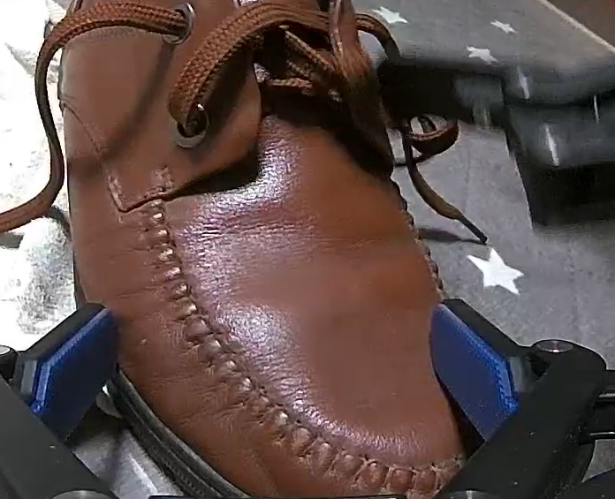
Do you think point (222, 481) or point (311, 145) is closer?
point (222, 481)

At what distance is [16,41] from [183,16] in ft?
0.542

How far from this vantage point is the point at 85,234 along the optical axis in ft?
0.552

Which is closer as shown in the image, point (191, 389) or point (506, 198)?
point (191, 389)

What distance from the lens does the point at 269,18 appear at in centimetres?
15.8

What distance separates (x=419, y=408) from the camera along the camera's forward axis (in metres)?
0.133

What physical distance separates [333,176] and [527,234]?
154 millimetres

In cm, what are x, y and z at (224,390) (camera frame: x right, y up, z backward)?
(-1.7, -3.0, -13.4)

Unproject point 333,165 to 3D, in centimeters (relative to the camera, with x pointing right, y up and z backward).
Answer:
(0.7, 2.1, -16.8)

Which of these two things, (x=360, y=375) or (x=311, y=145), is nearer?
(x=360, y=375)

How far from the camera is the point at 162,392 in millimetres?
142

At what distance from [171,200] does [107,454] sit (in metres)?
0.069

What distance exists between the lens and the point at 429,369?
140 mm

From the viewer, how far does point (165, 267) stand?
153 millimetres

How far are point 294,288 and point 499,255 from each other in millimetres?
149

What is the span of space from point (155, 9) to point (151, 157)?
0.040m

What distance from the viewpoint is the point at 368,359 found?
0.455 ft

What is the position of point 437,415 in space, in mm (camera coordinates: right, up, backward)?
(27, -35, -132)

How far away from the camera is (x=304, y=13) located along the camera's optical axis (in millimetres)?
164

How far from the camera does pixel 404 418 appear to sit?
0.429 feet

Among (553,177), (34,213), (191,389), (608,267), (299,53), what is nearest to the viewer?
(553,177)

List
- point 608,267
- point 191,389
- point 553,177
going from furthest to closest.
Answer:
point 608,267
point 191,389
point 553,177

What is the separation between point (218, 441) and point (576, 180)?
8.7 centimetres
